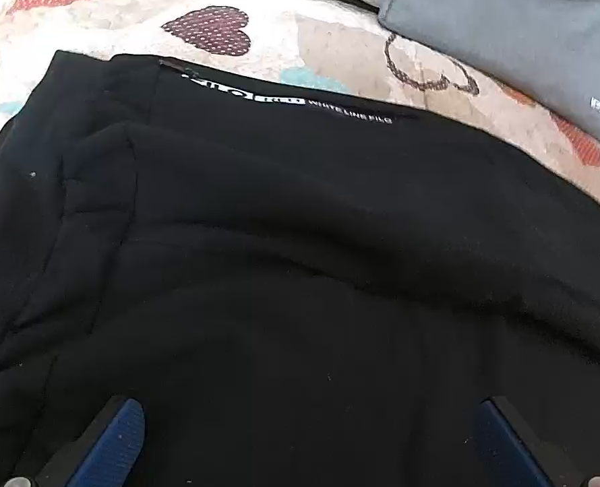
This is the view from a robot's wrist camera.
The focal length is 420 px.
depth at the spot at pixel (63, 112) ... 16.0 cm
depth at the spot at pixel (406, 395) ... 14.0 cm
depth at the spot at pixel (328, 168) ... 20.8 cm
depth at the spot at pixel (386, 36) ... 37.1 cm
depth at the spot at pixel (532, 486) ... 7.0 cm
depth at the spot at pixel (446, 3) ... 35.9 cm
